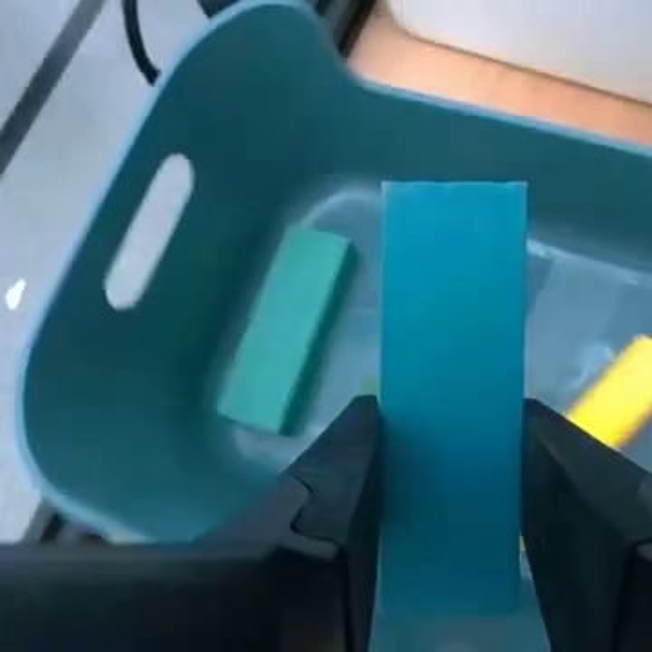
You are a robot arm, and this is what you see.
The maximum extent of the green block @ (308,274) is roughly 7 centimeters.
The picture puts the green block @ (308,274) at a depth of 21 centimeters.
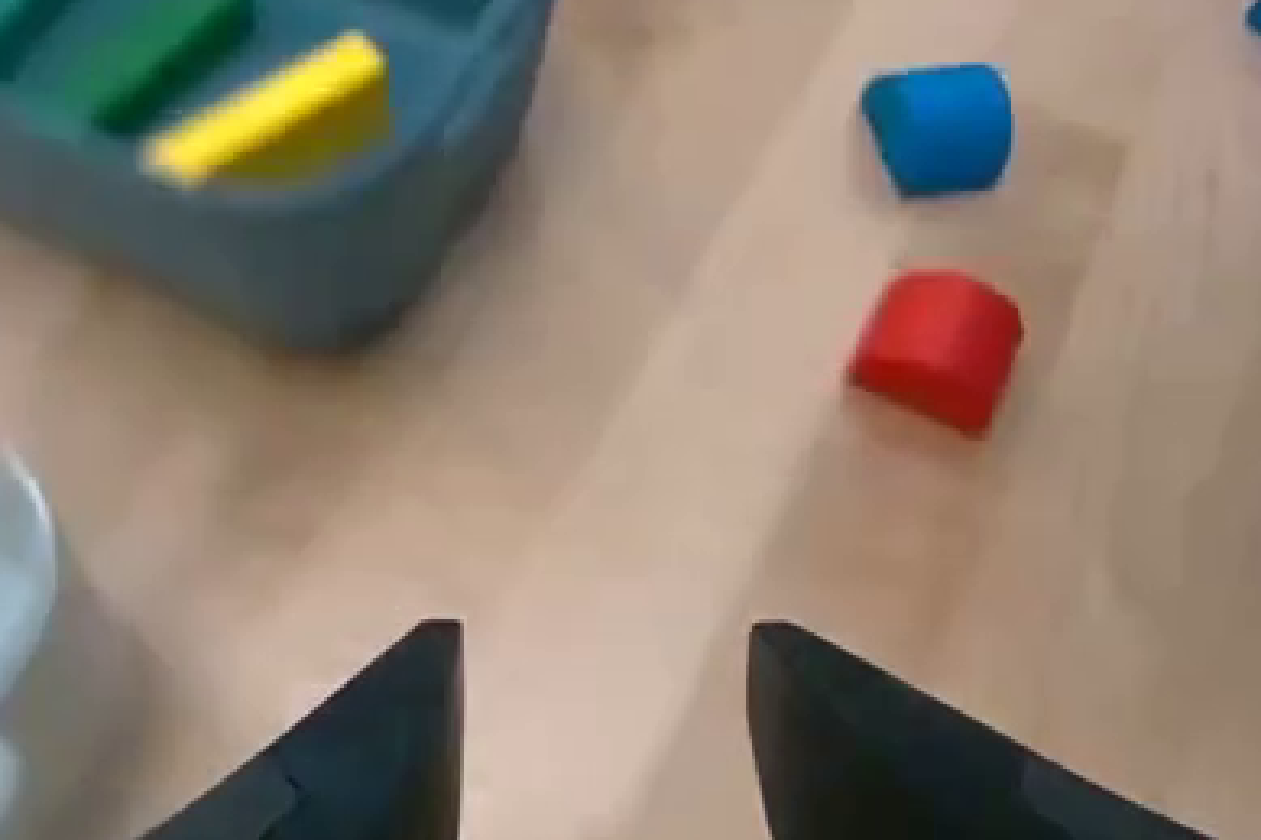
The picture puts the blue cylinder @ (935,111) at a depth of 29 centimeters.
